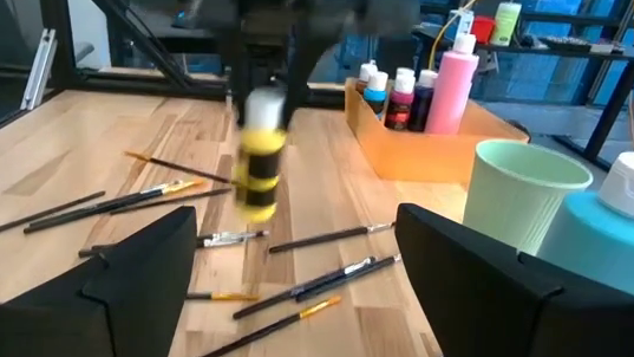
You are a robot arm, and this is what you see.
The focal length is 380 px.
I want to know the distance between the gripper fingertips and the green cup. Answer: approx. 31.9 cm
